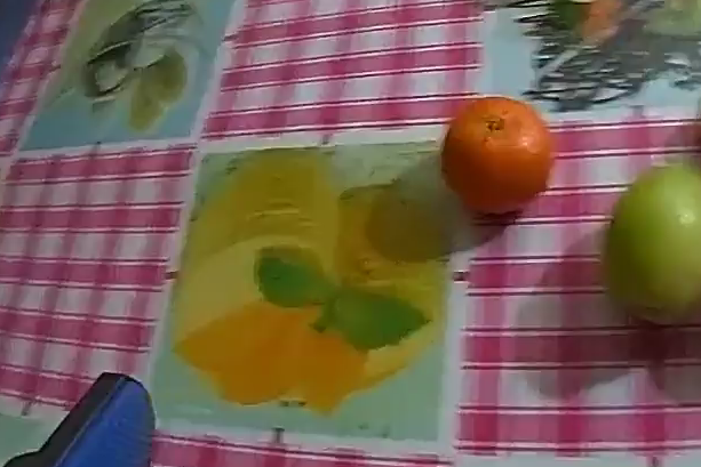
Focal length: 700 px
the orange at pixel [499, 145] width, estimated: 37 millimetres
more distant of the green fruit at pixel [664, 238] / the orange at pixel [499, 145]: the orange
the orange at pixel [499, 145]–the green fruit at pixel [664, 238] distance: 62 millimetres
